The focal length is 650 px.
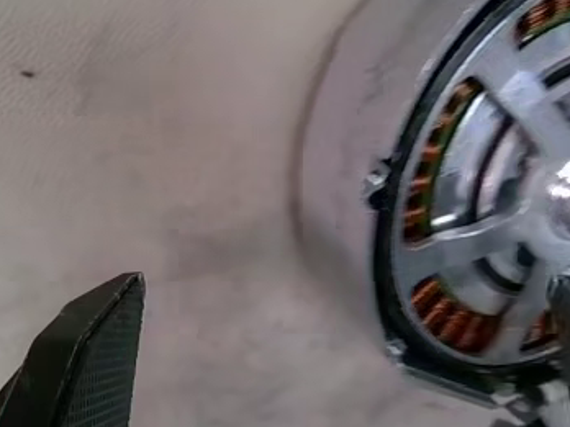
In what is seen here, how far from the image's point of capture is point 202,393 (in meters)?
0.145

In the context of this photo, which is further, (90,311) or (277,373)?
(277,373)

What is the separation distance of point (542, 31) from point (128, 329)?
83mm

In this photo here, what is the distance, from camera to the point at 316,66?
12.3 cm

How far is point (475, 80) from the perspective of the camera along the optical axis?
107 mm

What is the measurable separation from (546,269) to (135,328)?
0.266ft

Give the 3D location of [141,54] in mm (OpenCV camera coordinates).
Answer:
(-24, -27, 109)

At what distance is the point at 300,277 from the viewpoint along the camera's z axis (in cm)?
14.3

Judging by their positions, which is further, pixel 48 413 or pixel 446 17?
pixel 446 17

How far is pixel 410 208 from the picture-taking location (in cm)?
11.2

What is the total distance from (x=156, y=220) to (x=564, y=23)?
8.0cm

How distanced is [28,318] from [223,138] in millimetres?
49

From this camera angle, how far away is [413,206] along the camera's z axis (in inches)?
4.45

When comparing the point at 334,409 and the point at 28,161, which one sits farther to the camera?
the point at 334,409

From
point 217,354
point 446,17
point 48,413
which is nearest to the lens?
point 48,413

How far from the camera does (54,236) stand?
0.378 ft

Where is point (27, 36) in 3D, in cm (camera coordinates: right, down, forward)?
(-4.0, -2.8, 10.0)

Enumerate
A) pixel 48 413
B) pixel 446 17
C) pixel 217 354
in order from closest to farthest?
pixel 48 413
pixel 446 17
pixel 217 354

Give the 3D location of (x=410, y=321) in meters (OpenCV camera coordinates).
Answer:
(0.023, 0.020, 0.122)

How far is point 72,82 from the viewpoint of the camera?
10.6 cm

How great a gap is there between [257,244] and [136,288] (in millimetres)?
39

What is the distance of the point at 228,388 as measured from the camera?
14.8 centimetres

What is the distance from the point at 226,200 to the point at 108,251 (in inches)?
0.96
